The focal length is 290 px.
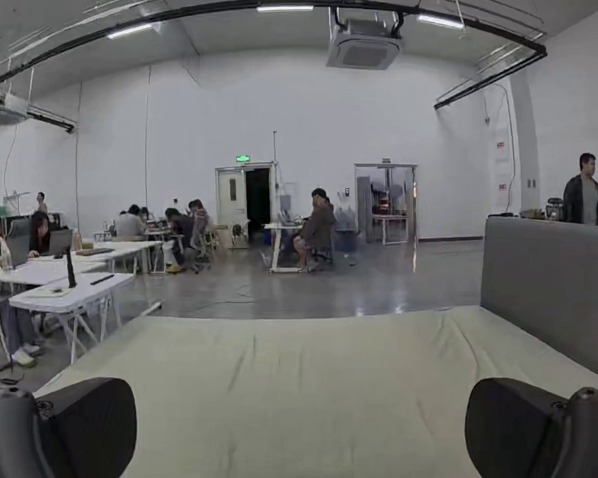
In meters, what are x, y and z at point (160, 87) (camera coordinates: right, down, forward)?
(-3.745, -4.117, 6.671)

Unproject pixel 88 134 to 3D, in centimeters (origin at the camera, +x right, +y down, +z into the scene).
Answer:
(-612.9, -303.5, 675.4)

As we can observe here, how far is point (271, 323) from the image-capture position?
1439 millimetres

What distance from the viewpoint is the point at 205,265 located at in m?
5.237

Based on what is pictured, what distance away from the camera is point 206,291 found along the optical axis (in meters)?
3.690

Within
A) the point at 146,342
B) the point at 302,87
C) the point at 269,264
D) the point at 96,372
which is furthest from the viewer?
the point at 302,87

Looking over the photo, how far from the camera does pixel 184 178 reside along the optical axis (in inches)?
274.98

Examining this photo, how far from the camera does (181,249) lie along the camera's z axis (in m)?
4.605

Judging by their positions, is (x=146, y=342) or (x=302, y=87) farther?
(x=302, y=87)

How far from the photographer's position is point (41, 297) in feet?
3.136

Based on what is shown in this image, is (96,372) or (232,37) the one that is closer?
(96,372)

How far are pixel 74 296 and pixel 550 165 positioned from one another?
28.315 ft

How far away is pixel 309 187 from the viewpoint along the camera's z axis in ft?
23.191

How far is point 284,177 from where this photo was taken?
23.074 feet

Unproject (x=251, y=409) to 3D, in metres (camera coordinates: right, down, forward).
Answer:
(-0.141, 0.504, 0.765)

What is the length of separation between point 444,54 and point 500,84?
68.81 inches

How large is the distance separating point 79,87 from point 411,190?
10284 millimetres

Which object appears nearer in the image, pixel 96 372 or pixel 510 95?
pixel 96 372

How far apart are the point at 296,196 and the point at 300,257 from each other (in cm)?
291.0

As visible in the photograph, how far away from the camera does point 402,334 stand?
1.218 metres

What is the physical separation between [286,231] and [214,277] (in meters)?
1.401

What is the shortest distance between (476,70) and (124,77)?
1020.0 cm

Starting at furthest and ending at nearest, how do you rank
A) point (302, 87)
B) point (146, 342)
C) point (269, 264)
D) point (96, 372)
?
point (302, 87), point (269, 264), point (146, 342), point (96, 372)
